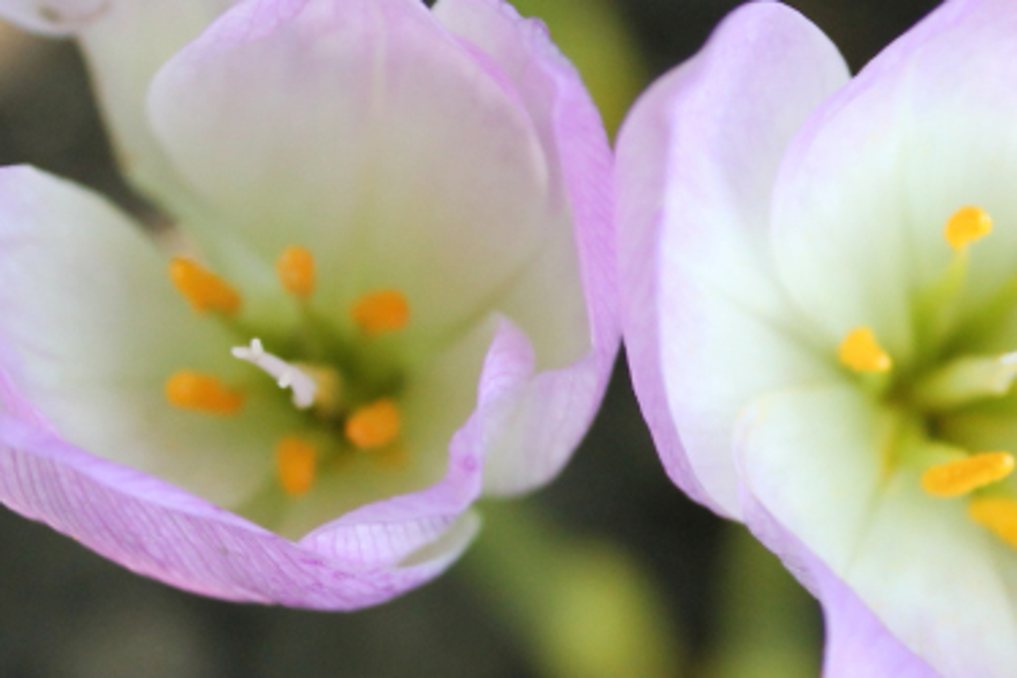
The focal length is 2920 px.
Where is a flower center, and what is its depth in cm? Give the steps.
Location: (988, 381)
Edges: (983, 210), (996, 538)
Size in the image = sqrt((996 - 983)**2 + (538 - 210)**2) = 328 px
Physical size ~ 1.8 cm
Distance from the camera = focal length * physical size / size in the image = 2920 * 1.8 / 328 = 16.0 cm
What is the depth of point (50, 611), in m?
0.254
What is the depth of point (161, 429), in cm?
15.7
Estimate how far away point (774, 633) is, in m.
0.239
